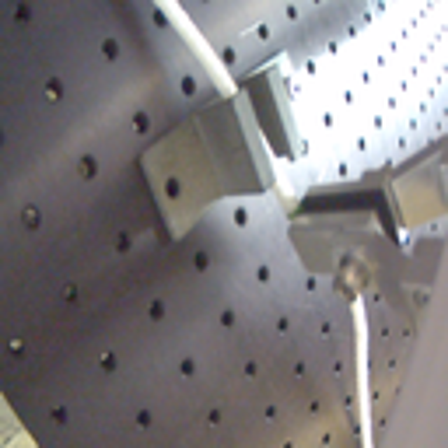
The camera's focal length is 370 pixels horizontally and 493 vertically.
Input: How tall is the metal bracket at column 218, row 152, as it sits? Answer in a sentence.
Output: I'd say 0.029 m.
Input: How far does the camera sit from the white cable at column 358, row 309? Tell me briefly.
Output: 0.196 m or so.
